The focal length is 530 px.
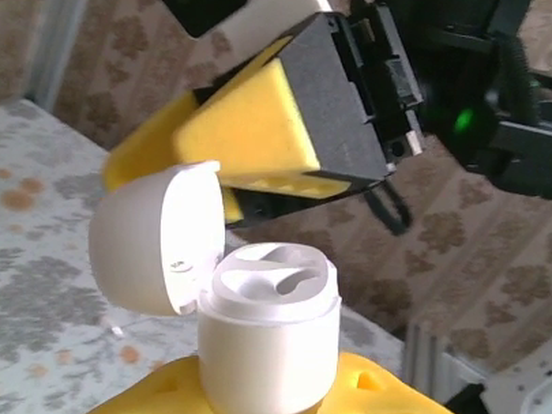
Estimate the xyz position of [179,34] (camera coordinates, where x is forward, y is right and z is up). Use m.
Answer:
(0.800, -0.148, 0.263)

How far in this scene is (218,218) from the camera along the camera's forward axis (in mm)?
99

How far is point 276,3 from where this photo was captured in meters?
0.222

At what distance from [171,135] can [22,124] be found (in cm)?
67.5

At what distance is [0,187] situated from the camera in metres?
0.645

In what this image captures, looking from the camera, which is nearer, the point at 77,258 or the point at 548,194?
the point at 548,194

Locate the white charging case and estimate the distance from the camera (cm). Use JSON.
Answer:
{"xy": [270, 341], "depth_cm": 6.8}

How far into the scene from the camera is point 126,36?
0.826 metres

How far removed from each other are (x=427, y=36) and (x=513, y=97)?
5.6 cm

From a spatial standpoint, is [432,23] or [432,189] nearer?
[432,23]

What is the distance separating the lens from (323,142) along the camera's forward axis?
16.0 centimetres

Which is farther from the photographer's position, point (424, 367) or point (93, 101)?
point (93, 101)

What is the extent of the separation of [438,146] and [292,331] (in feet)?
2.378

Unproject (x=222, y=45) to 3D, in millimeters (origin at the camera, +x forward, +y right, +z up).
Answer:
(786, -80, 241)

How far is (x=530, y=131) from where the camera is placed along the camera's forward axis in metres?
0.268

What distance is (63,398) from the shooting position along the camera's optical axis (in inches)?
18.34

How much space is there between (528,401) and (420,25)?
1.207 ft

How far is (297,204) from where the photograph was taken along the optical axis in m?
0.226
